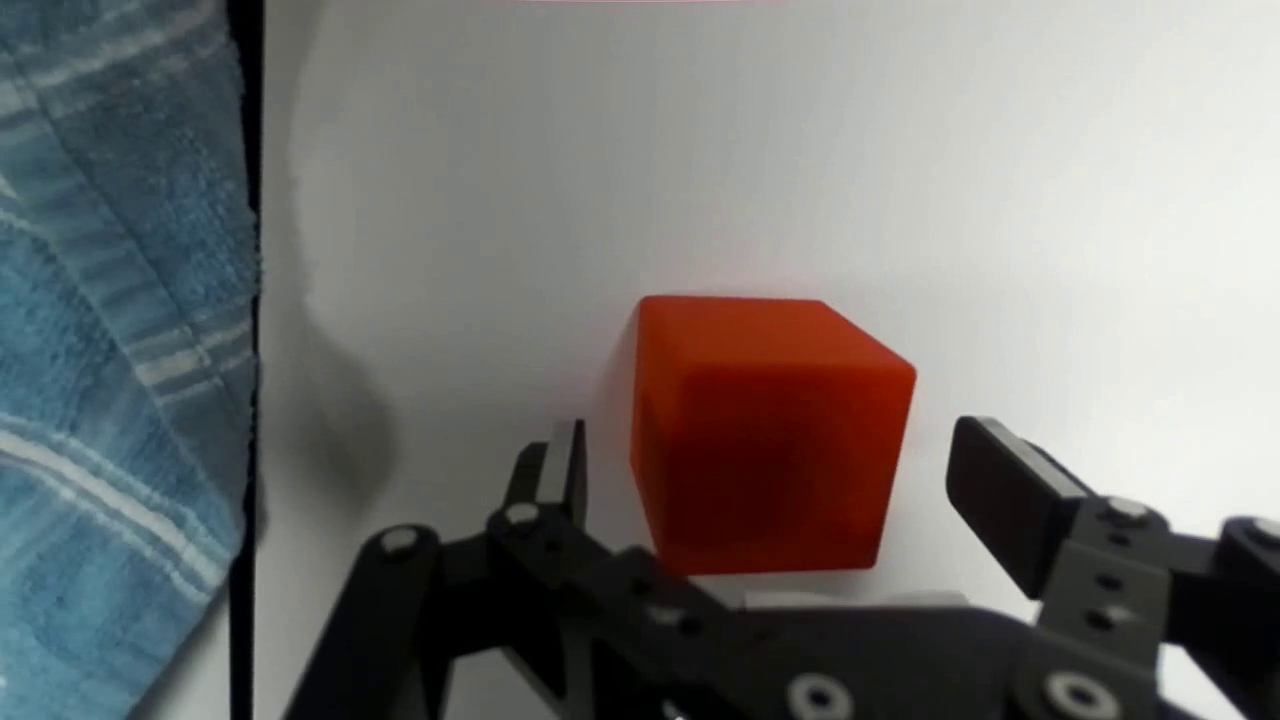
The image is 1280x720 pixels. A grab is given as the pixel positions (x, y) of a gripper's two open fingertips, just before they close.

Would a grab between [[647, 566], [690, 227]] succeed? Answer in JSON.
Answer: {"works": true}

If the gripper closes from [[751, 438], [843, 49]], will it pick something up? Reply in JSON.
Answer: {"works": false, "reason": "finger_hits_object"}

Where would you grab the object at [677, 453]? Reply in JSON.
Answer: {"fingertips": [[640, 520], [751, 269]]}

